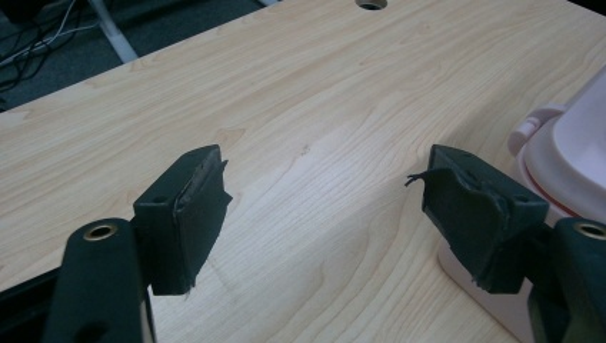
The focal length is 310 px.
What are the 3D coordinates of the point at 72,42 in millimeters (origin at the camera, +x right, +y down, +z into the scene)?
(-1098, -617, 1462)

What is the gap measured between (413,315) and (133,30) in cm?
181.9

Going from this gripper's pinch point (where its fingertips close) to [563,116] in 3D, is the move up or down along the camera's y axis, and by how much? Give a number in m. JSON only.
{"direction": "up", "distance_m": 0.023}

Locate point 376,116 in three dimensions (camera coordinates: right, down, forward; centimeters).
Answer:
(8.1, -6.1, 34.1)

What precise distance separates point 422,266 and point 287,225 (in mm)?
115

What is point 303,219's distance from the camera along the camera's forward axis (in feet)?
0.889

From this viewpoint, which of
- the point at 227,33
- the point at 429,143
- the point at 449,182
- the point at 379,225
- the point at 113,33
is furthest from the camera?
the point at 113,33

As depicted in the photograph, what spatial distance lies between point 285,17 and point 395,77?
0.617ft

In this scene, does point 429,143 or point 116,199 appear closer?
point 116,199

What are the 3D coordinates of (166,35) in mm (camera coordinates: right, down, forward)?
(-683, -684, 1540)

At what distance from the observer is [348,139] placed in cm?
32.2

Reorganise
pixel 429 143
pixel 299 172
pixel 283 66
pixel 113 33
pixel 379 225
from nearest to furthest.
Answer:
pixel 379 225
pixel 299 172
pixel 429 143
pixel 283 66
pixel 113 33

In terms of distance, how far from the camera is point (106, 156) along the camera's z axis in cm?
30.5

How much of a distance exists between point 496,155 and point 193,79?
34.5 centimetres

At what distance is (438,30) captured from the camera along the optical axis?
43.4 centimetres

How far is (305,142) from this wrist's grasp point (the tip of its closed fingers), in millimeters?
213

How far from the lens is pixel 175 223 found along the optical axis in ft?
0.233

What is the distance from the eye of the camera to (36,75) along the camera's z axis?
1.335m

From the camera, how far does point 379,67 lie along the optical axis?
0.387 m

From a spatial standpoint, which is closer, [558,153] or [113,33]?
[558,153]

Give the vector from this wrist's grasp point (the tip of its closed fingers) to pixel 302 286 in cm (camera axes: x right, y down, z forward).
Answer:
(-0.5, 9.3, 13.2)

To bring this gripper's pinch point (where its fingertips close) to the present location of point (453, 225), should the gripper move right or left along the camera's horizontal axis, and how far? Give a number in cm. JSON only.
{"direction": "right", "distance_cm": 3.8}

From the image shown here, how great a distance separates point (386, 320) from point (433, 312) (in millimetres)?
37

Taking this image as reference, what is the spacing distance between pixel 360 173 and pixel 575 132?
0.558 ft

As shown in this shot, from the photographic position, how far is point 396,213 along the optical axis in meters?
0.275

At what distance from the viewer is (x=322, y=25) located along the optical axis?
0.437 m

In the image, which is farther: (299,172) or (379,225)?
(299,172)
